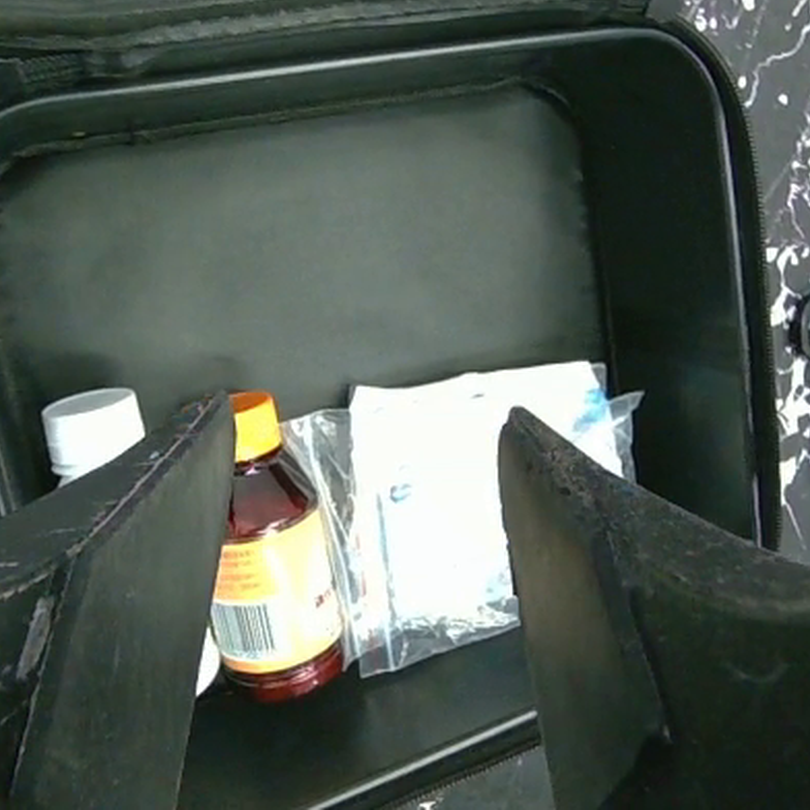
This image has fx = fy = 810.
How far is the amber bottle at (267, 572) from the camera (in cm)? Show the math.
Actual size ≈ 10.3 cm
Edges: (235, 393), (290, 698)
Size in pixels = √((290 − 235)² + (698 − 393)²) = 310 px
Depth = focal length × actual size ÷ size in pixels = 810 × 10.3 ÷ 310 = 26.9 cm
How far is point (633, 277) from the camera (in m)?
0.33
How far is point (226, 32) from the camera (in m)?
0.20
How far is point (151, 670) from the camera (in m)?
0.10
